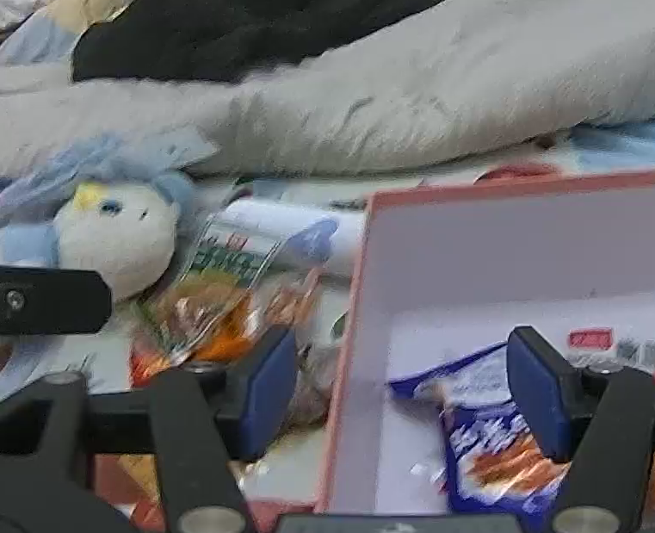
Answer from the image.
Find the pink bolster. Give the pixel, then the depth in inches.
I can't answer that: there isn't a pink bolster in the photo.
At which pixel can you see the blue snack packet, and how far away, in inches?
<491, 451>, 14.2 inches
